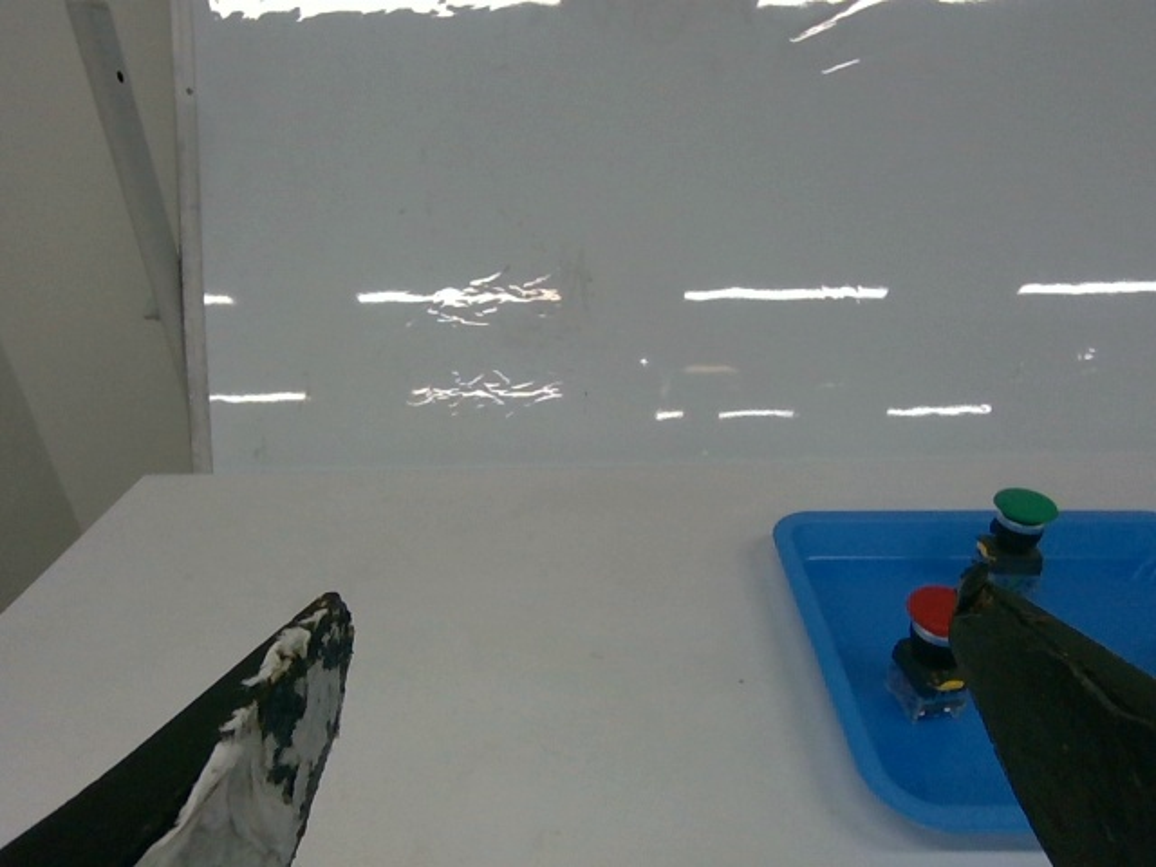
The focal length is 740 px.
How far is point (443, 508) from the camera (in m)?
0.628
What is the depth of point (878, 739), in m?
0.408
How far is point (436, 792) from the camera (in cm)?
39.3
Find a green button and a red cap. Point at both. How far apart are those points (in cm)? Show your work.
Green button: at (1025, 506), depth ≈ 47.9 cm
Red cap: at (929, 604), depth ≈ 39.8 cm
Difference in the image plane ≈ 11.1 cm
Depth difference = 47.9 − 39.8 = 8.1 cm
Total distance = √(difference in the image plane² + depth difference²) = √(11.1² + 8.1²) = 13.7 cm
